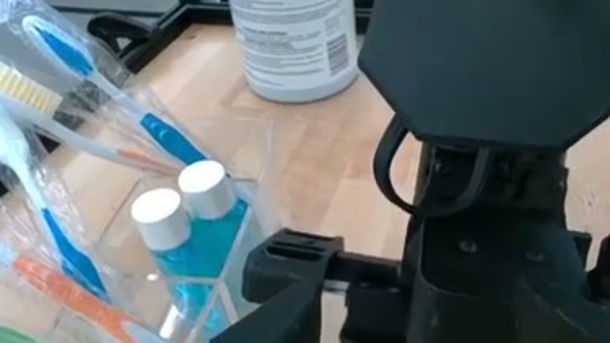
Input: what is distance of the spot at [181, 200] to the camera
Report lengths in cm. Just the number.
Output: 25.3
Input: The spot at [516, 65] is less than 27 cm from camera, true? Reply YES or NO.
Output: YES
Input: Which is the more distant of the spot at [7, 316] and the spot at [103, 140]?
Output: spot at [7, 316]
Input: how far away is the spot at [483, 117] from the camera in this shot
Report lengths in cm. Just the number.
Output: 11.8
Input: The spot at [516, 65] and the spot at [265, 41]: distance in cm? Just the number.
Output: 34.9
Input: If I drew a straight line from the spot at [506, 301] to the spot at [181, 200], how long would it be in cm? Just the number.
Output: 16.2
